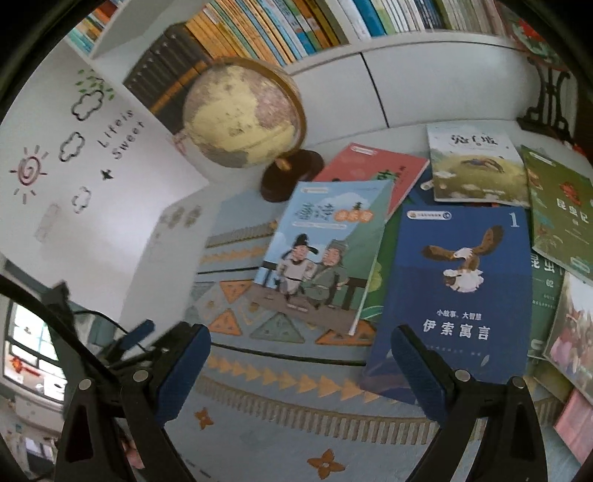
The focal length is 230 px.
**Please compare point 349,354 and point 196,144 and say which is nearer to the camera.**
Point 349,354

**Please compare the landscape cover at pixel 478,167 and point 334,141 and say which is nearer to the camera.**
The landscape cover at pixel 478,167

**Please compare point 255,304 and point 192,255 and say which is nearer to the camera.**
Point 255,304

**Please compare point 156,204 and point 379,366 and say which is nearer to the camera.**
Point 379,366

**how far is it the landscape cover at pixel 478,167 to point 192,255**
About 55.5 cm

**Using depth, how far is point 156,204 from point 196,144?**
About 153.4 cm

